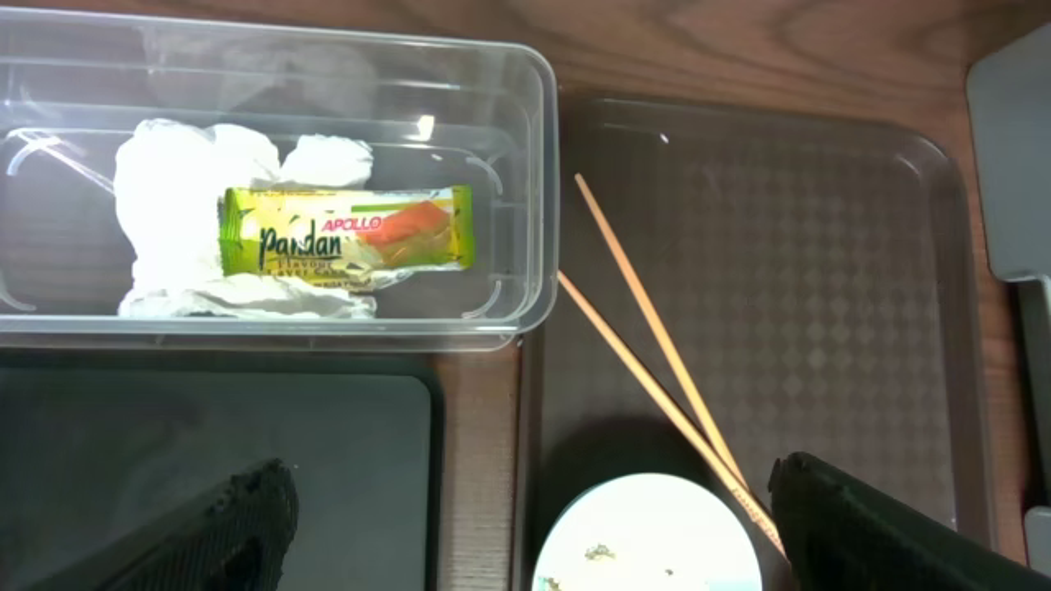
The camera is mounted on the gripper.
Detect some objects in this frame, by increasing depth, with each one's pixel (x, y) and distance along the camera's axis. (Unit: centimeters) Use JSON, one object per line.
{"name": "white tissue", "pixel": [171, 179], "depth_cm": 26.4}
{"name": "clear plastic container", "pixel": [74, 87], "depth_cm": 28.0}
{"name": "yellow green snack packet", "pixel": [325, 238], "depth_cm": 28.4}
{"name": "white plate", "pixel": [651, 532], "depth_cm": 30.3}
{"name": "wooden chopstick", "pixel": [754, 511], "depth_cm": 32.3}
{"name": "wooden chopstick", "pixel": [626, 268], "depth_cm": 33.9}
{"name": "dark brown tray", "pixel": [813, 278], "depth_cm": 35.4}

